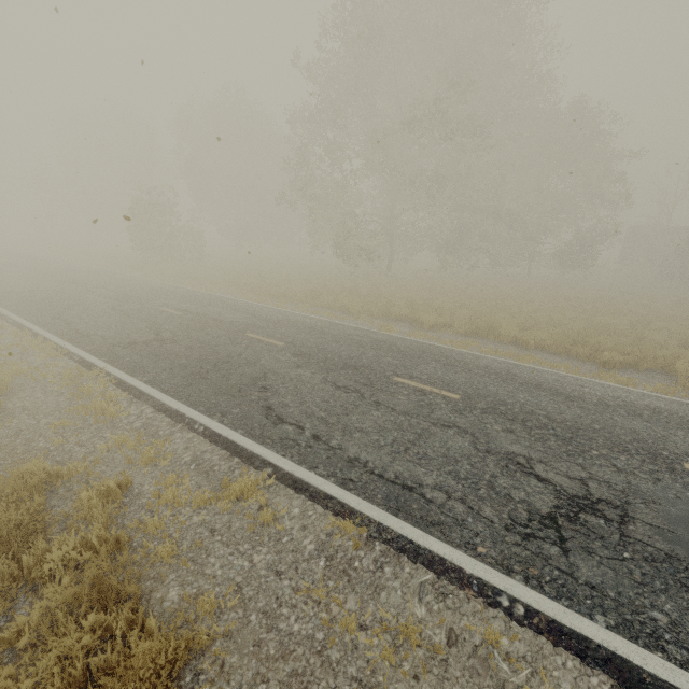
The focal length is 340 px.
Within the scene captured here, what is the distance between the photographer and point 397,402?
6.84 metres

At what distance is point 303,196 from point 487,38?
1408 cm

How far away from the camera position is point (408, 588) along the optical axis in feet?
11.5

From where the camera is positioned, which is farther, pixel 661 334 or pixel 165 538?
pixel 661 334

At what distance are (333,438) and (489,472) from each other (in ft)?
7.85

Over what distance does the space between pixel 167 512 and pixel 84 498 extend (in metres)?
1.00

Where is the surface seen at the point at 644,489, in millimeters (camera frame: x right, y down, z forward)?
(4158, 2008, 4777)

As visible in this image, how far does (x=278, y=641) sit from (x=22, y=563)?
2777 millimetres

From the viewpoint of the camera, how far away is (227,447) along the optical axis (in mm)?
5477

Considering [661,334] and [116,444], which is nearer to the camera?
[116,444]

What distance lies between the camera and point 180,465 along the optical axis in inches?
202

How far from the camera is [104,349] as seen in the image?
8930 millimetres

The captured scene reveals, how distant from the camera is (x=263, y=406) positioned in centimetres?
651

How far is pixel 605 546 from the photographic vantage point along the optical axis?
154 inches

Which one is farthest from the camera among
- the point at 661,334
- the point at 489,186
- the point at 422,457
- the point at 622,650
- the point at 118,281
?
the point at 489,186

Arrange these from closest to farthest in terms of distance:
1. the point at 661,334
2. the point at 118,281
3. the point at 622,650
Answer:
the point at 622,650 → the point at 661,334 → the point at 118,281

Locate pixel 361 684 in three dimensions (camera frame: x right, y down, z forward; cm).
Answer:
(13, 274, 278)

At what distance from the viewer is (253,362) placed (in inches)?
332

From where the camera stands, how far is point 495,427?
610 cm

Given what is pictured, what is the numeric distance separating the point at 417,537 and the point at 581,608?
5.27 feet

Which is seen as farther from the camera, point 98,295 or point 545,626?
point 98,295
